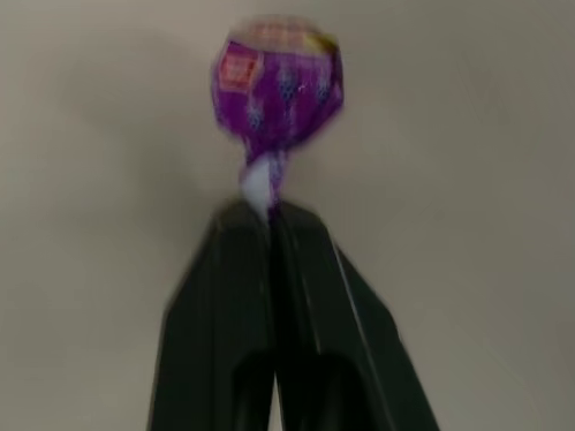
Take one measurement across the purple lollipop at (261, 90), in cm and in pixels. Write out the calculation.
Actual size: about 2.6 cm
Endpoints: (217, 60), (318, 131)
Size in the image = sqrt((318 - 217)^2 + (131 - 60)^2) = 123 px
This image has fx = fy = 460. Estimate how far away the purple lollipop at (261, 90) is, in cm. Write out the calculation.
Distance = focal length * actual size / size in the image = 460 * 2.6 / 123 = 9.7 cm
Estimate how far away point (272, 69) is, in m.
0.090
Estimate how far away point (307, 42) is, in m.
0.095
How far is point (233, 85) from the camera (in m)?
0.093
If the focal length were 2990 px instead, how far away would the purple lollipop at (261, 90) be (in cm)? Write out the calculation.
Distance = focal length * actual size / size in the image = 2990 * 2.6 / 123 = 63.2 cm
